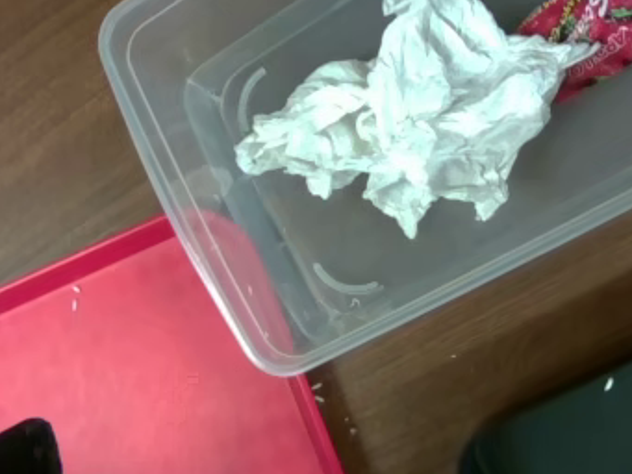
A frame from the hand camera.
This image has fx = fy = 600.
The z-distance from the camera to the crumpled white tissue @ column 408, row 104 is 30.2 cm.
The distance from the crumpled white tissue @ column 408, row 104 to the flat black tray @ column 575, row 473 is 21.6 cm.
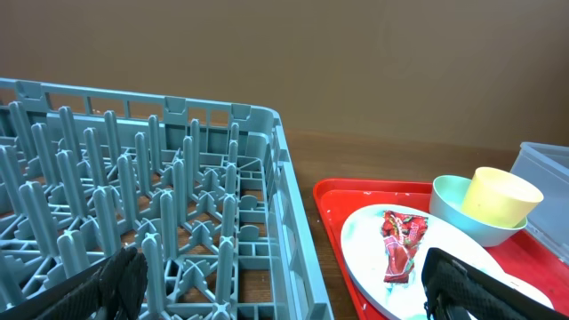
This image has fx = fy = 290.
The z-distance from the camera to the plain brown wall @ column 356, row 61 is 57.2 cm.
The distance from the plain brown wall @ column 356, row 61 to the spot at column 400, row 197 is 28.4 cm.
